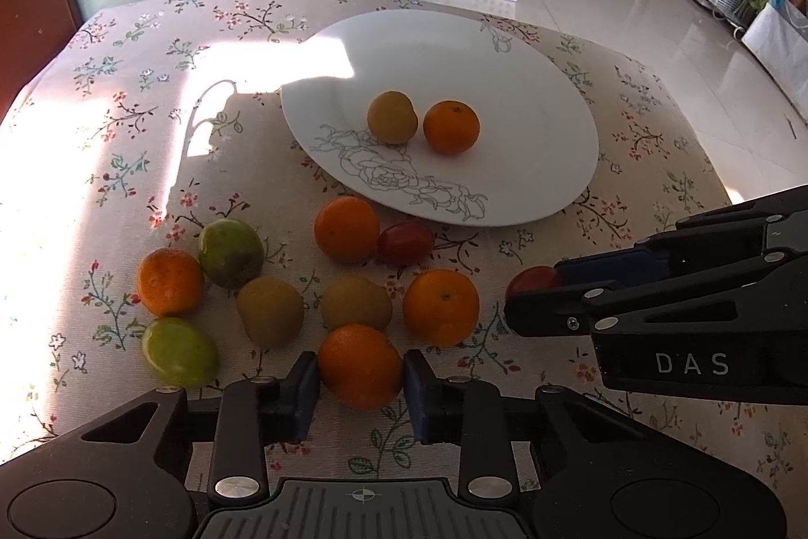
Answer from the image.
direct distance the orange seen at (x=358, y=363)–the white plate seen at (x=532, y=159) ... 17 centimetres.
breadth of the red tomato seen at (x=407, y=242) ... 3 centimetres.
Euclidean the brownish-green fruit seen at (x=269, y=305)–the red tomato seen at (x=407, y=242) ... 7 centimetres.
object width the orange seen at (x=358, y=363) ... 3 centimetres.
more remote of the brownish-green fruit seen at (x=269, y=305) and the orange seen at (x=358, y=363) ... The brownish-green fruit.
